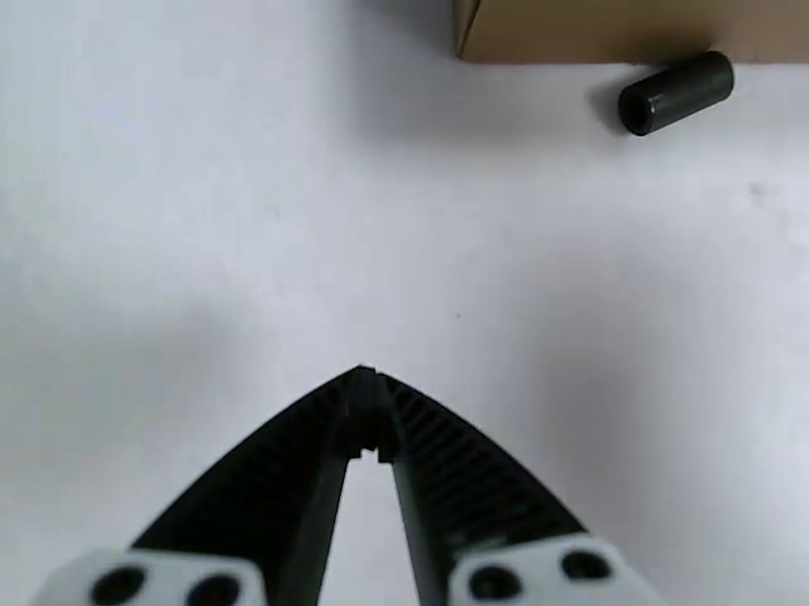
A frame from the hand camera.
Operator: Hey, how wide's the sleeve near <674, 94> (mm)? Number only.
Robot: 18
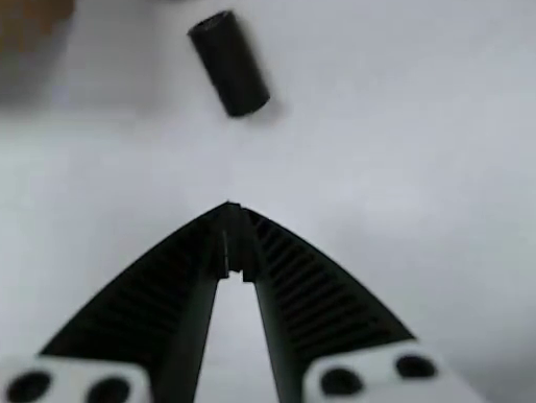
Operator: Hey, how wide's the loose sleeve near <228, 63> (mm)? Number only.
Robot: 18
